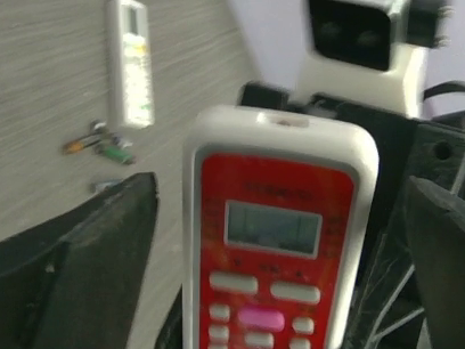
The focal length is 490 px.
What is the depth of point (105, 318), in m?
0.105
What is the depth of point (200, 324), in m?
0.167
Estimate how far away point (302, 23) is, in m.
0.815
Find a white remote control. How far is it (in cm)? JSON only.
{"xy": [131, 73], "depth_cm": 53.6}
